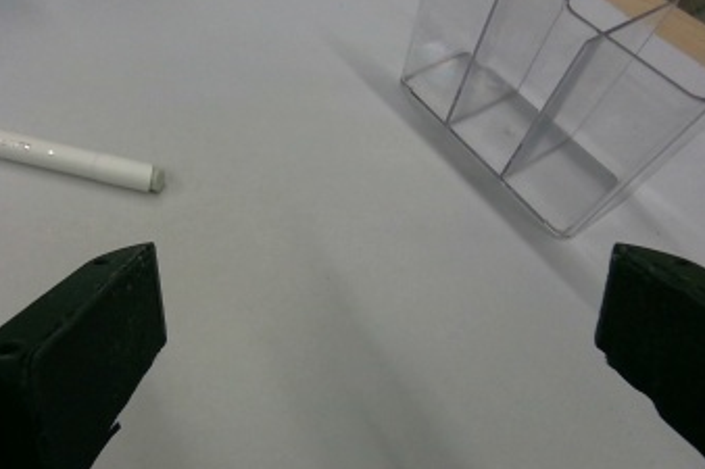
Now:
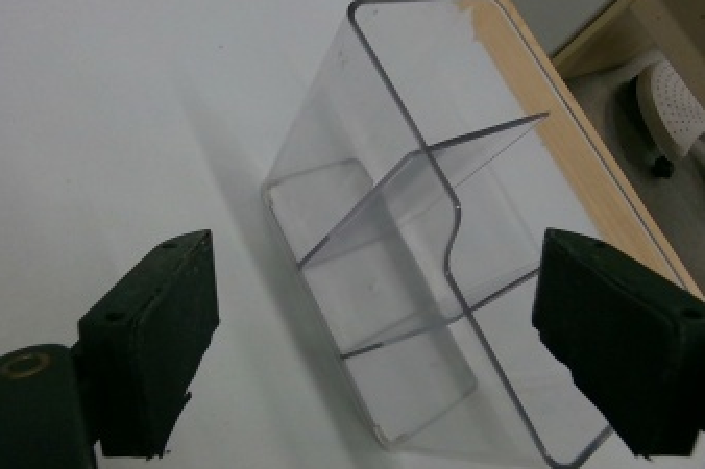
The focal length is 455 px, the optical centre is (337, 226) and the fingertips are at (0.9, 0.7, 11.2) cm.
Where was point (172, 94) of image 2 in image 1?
[317, 38]
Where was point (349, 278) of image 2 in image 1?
[488, 127]
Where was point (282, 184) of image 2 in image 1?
[415, 77]
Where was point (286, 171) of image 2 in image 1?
[415, 69]
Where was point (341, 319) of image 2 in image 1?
[491, 155]
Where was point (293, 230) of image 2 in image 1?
[433, 103]
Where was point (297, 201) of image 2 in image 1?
[428, 85]
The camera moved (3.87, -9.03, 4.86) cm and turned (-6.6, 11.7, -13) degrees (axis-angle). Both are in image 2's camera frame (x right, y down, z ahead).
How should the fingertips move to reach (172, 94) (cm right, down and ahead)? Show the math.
Same point in image 1: (317, 38)
Lens distortion: small
Corrected for the turn = (317, 38) rotated by (6.6, -11.7, 13) degrees = (272, -42)
Shift in y = -42 − 94 = -136 px
Pixels from centre = -42 − 226 = -268 px
Depth = (focal length × move down − pixels from centre × move ahead) / shift = (455 × (-9.03) − (-268) × 4.86) / (-136) = (-4108.65 − (-1302.48)) / (-136) = -2806.17 / (-136) = 20.6 cm
Right of the camera = (x − centre x) × depth / focal length = (172 − 337) × 20.6 / 455 = -7.5 cm
Down from the camera = (y − centre y) × depth / focal length = (94 − 226) × 20.6 / 455 = -6.0 cm
Offset = (right, down, depth) − fingertips = (-7.5, -6.0, 20.6) − (0.9, 0.7, 11.2) = (-8.4, -6.7, 9.4) cm
Between the fingers? no
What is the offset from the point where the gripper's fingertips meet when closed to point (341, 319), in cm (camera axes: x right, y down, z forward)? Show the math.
Same point in image 1: (491, 155)
Lens distortion: small
Corrected for the turn = (491, 155) rotated by (6.6, -11.7, 13) degrees = (413, 131)
Shift in y = 131 − 319 = -188 px
Pixels from centre = 131 − 226 = -95 px
Depth = (focal length × move down − pixels from centre × move ahead) / shift = (455 × (-9.03) − (-95) × 4.86) / (-188) = (-4108.65 − (-461.7)) / (-188) = -3646.95 / (-188) = 19.4 cm
Right of the camera = (x − centre x) × depth / focal length = (341 − 337) × 19.4 / 455 = 0.2 cm
Down from the camera = (y − centre y) × depth / focal length = (319 − 226) × 19.4 / 455 = 4.0 cm
Offset = (right, down, depth) − fingertips = (0.2, 4.0, 19.4) − (0.9, 0.7, 11.2) = (-0.7, 3.3, 8.2) cm
Between the fingers? no
